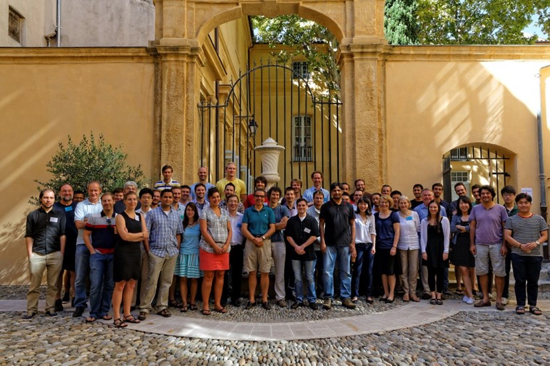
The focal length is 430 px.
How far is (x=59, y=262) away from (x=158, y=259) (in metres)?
1.52

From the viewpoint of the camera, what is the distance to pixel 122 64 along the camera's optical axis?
932 cm

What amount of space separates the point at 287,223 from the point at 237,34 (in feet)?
56.0

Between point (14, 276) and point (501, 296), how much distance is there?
9.17m

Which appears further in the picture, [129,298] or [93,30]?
[93,30]

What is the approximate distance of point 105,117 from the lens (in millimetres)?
9281

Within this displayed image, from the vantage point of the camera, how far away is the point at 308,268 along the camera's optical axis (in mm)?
6605

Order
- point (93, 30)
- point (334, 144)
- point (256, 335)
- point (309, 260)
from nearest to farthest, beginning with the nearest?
point (256, 335), point (309, 260), point (93, 30), point (334, 144)

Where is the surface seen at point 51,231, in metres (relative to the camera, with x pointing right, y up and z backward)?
(-3.21, -0.69, -6.17)

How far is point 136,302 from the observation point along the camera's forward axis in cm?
643

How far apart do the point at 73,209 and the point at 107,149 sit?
1.75 meters

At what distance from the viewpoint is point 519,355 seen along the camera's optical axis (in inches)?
177

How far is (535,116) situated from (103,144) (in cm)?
903

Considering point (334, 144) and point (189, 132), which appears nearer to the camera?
point (189, 132)

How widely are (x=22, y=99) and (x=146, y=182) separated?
3387mm

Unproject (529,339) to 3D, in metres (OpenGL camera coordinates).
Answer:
(2.98, -1.83, -5.02)

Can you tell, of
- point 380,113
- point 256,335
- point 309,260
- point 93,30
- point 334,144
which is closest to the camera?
point 256,335

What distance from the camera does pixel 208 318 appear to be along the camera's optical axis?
5.94 m

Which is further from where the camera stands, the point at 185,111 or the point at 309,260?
the point at 185,111

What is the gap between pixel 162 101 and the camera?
919 centimetres

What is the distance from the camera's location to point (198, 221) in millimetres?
6520

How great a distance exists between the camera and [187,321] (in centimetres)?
574

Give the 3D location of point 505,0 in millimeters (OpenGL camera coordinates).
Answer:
(9121, 7210, -16953)
